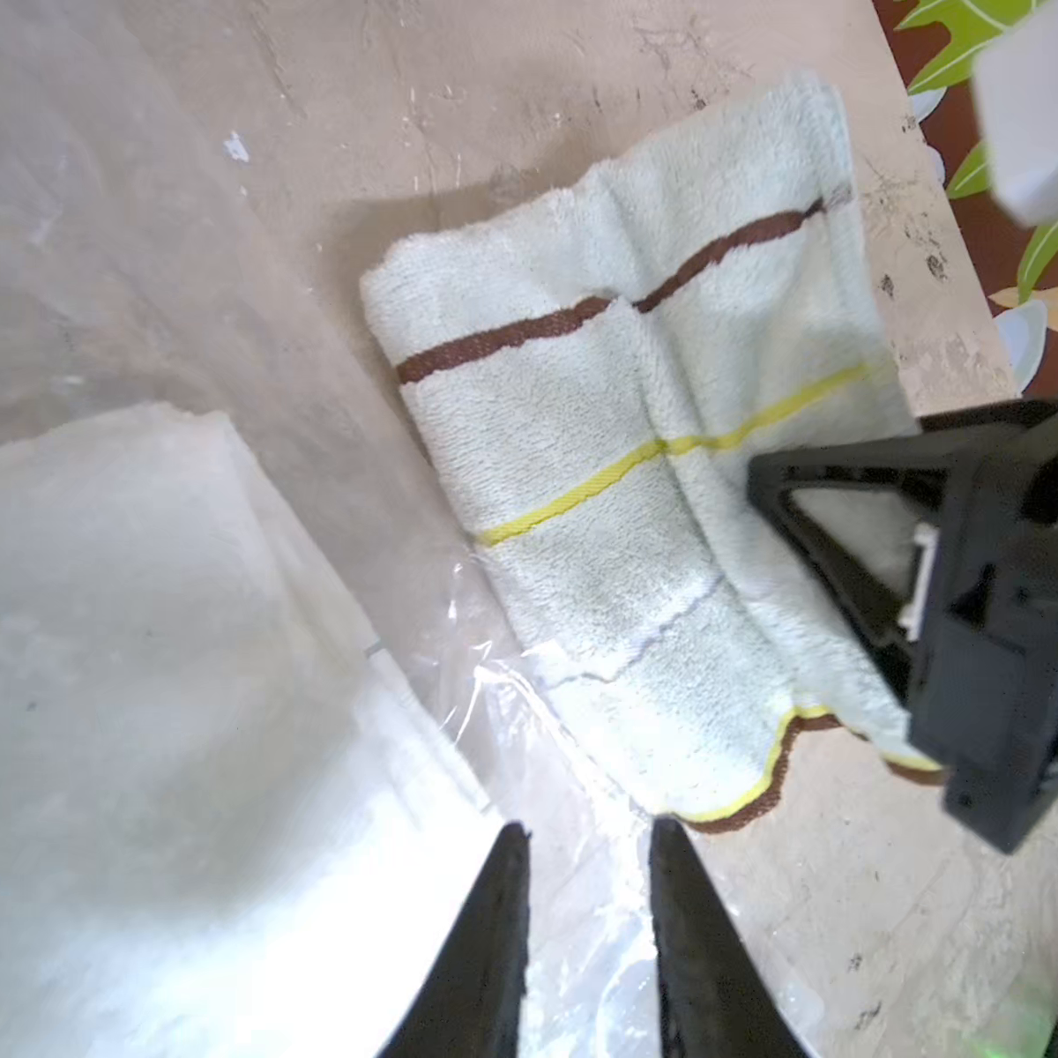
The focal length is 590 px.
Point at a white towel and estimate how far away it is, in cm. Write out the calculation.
Pixel: (636, 332)
Endpoints: (588, 172), (820, 714)
Span in pixels = sqrt((820 - 588)^2 + (714 - 172)^2) = 590 px
Physical span: about 18.4 cm
Distance from the camera = focal length * physical span / span in pixels = 590 * 18.4 / 590 = 18.4 cm
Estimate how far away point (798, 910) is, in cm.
23.6
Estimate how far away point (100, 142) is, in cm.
15.7
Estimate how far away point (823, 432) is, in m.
0.17
